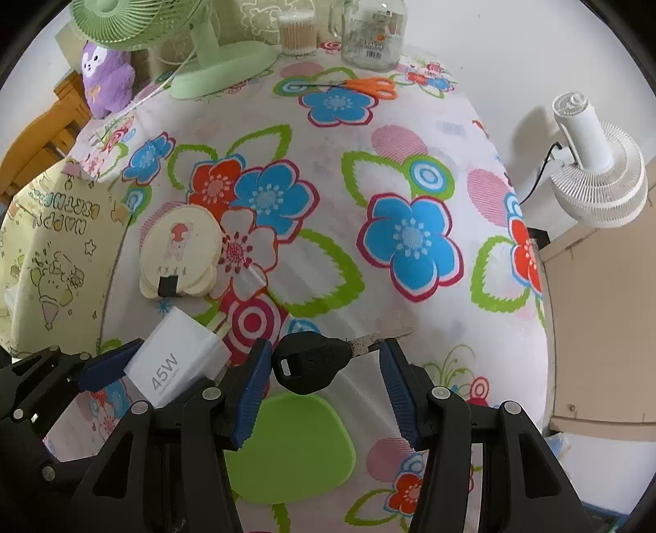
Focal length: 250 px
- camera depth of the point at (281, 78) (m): 0.245
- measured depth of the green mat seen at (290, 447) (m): 0.130
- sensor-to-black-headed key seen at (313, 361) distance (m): 0.116
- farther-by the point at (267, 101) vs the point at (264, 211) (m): 0.045
